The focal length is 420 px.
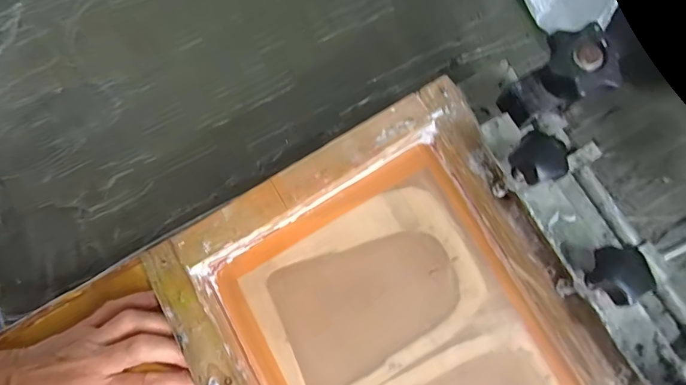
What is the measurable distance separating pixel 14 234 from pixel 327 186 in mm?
309

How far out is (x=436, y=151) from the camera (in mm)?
344

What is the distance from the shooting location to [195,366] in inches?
11.58

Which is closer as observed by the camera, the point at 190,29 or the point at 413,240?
the point at 413,240

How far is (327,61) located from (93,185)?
0.257m

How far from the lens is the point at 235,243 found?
0.313 metres

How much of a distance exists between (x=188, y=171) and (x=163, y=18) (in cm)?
16.8

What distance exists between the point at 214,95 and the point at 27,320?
249mm

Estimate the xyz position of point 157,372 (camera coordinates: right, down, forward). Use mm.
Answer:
(-133, 129, 300)

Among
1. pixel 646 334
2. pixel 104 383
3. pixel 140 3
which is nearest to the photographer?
pixel 646 334

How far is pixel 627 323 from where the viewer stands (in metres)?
0.256

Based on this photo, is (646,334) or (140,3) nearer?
(646,334)

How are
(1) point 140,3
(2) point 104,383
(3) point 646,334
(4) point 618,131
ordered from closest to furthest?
1. (3) point 646,334
2. (2) point 104,383
3. (4) point 618,131
4. (1) point 140,3

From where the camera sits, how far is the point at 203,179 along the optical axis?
0.401 metres

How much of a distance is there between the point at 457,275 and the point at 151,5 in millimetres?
405

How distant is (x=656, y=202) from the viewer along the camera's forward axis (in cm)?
38.7

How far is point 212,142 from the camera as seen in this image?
408mm

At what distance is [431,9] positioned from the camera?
1.422 feet

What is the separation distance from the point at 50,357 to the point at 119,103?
23.9cm

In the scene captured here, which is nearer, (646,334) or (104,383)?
(646,334)

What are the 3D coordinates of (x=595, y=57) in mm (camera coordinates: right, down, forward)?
(157, -84, 261)

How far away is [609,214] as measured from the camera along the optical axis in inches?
11.24

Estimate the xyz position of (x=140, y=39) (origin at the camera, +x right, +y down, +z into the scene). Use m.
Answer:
(-0.207, -0.157, 0.429)
